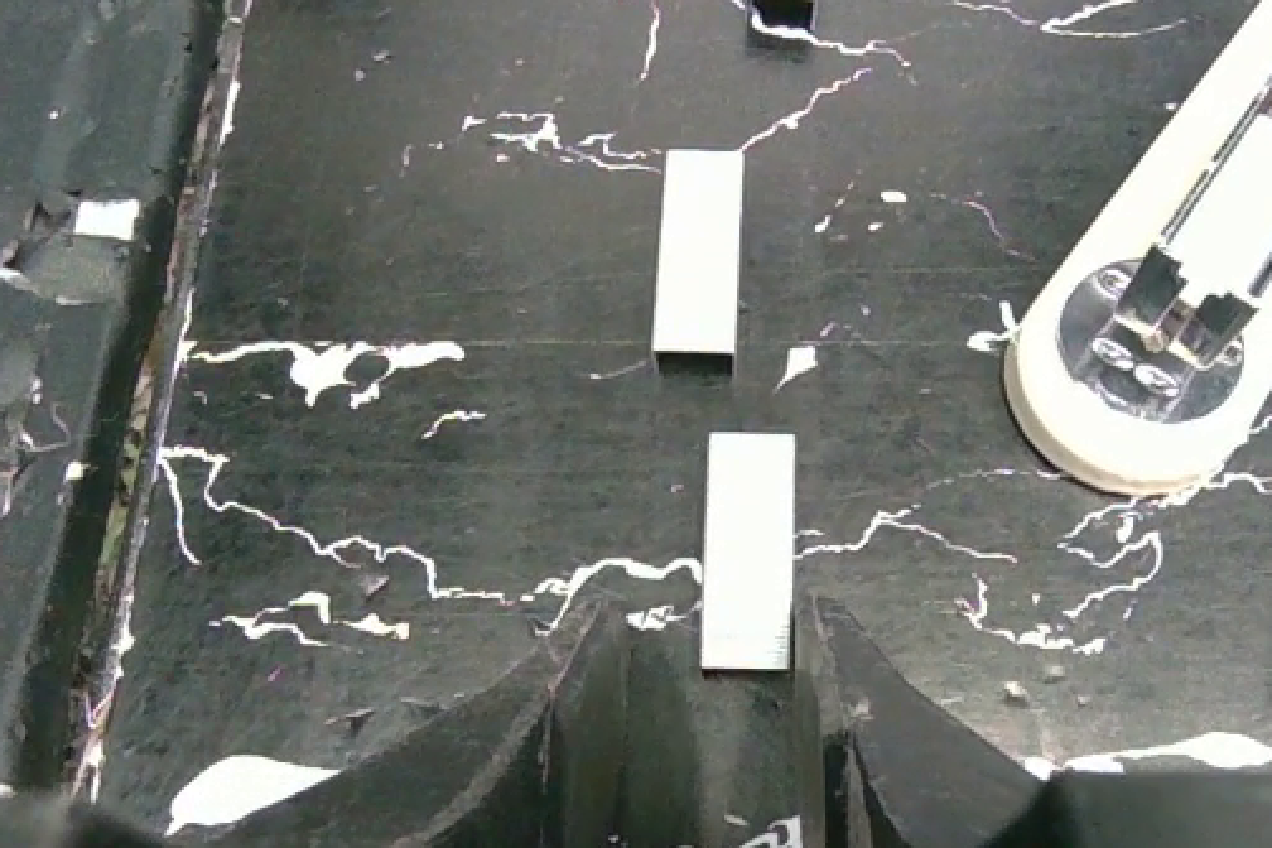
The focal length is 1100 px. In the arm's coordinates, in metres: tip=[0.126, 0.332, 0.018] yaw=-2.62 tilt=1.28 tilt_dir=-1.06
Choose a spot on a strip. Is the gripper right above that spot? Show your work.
Strip: at (748, 548)
Where the gripper would land: (704, 626)
Error right in the image ≈ 0.006 m
Error up in the image ≈ 0.010 m
Image right, in the arm's axes = (cos(yaw), sin(yaw)) = (cos(-2.62), sin(-2.62)) = (-0.867, -0.498)
Image up, in the arm's axes = (-sin(yaw), cos(yaw)) = (0.498, -0.867)
Move = error right · image right + error up · image up = 0.006 · (-0.867, -0.498) + 0.010 · (0.498, -0.867) = (0.000, -0.012) m
Goal = tip + move = (0.126, 0.332) + (0.000, -0.012) = (0.126, 0.320) m
Distance to move = √(0.000² + (-0.012)²) = 0.012 m
Lined up (within 0.02 m)? 0.012 < 0.02, so yes
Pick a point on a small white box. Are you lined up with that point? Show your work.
Small white box: at (702, 175)
Where the gripper would land: (704, 626)
Error right in the image ≈ 0.000 m
Error up in the image ≈ 0.072 m
Image right, in the arm's axes = (cos(yaw), sin(yaw)) = (cos(-2.62), sin(-2.62)) = (-0.867, -0.498)
Image up, in the arm's axes = (-sin(yaw), cos(yaw)) = (0.498, -0.867)
Move = error right · image right + error up · image up = 0.000 · (-0.867, -0.498) + 0.072 · (0.498, -0.867) = (0.036, -0.062) m
Goal = tip + move = (0.126, 0.332) + (0.036, -0.062) = (0.162, 0.270) m
Distance to move = √(0.036² + (-0.062)²) = 0.072 m
Lined up (within 0.02 m)? 0.072 ≥ 0.02, so no
